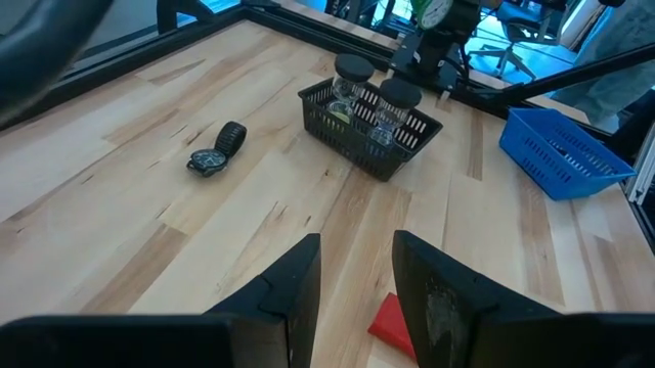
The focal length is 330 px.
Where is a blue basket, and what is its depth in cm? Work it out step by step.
Location: (539, 153)
Edge pixels: (509, 117), (600, 190)
Size in the image = √((600 − 509)² + (190 − 117)²) = 117 px
Real size ≈ 15.4 cm
Depth = focal length × real size / size in the image = 330 × 15.4 / 117 = 43.4 cm
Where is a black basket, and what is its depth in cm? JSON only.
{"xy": [381, 159], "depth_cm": 37.6}
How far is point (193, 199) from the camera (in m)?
0.319
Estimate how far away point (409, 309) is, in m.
0.089
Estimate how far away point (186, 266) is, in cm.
27.2
